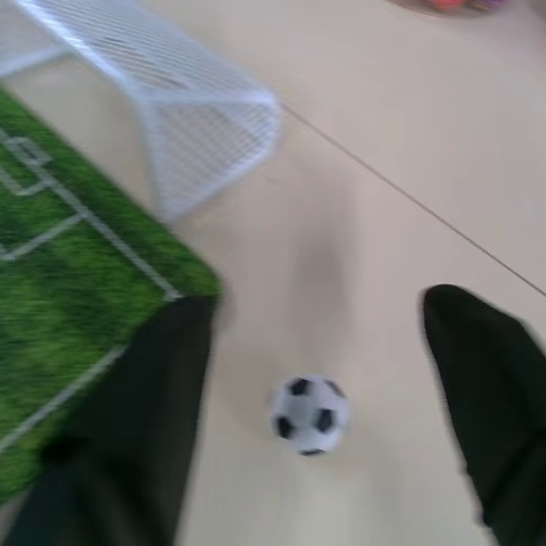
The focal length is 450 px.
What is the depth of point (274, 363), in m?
0.146
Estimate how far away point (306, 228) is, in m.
0.182
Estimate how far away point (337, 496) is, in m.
0.126
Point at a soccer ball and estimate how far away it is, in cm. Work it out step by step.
Location: (309, 408)
Opposite edges: (309, 375), (309, 455)
Apparent size = 455 − 375 = 80 px
Real size ≈ 2.2 cm
Depth = focal length × real size ÷ apparent size = 450 × 2.2 ÷ 80 = 12.4 cm
